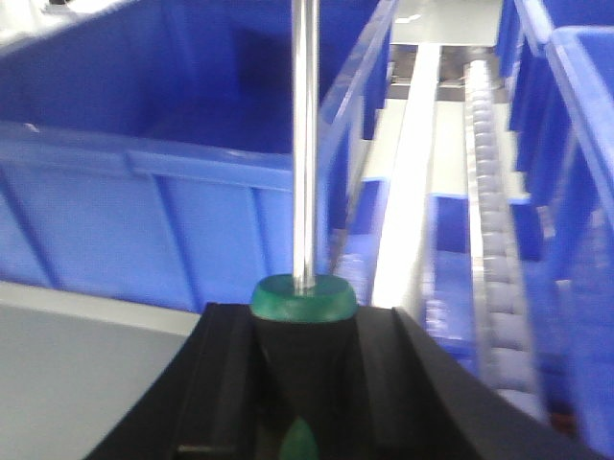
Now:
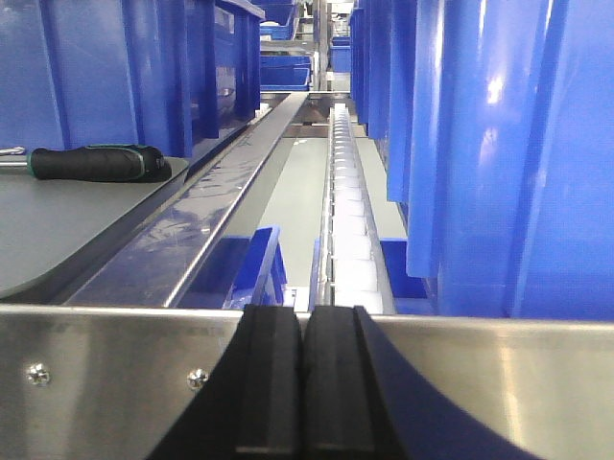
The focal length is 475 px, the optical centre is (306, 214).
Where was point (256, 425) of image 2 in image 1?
on the gripper
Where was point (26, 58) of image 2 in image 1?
[158, 241]
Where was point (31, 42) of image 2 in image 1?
[162, 230]
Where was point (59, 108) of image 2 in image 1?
[193, 285]
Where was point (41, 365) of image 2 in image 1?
out of view
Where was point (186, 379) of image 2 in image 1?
out of view
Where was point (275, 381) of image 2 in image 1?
on the gripper
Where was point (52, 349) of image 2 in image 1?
out of view
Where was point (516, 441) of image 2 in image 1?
out of view
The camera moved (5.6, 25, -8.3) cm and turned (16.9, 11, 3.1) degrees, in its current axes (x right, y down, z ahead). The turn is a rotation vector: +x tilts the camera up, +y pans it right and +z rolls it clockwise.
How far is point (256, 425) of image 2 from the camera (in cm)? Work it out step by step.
Same point in image 1: it moves with the camera, so can't triangulate
Depth ~ 6.9 cm
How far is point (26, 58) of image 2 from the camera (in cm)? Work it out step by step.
Same point in image 1: (158, 241)
Lens distortion: small
Corrected for the turn = (158, 241) rotated by (-16.9, -11, -3.1) degrees = (41, 410)
Disparity in y = 410 - 58 = 352 px
Pixels from centre = 410 - 214 = 196 px
Depth = (focal length * move down - pixels from centre * move ahead) / disparity = (475 * 25 - 196 * (-8.3)) / 352 = (11875 - (-1626.8)) / 352 = 13501.8 / 352 = 38.4 cm
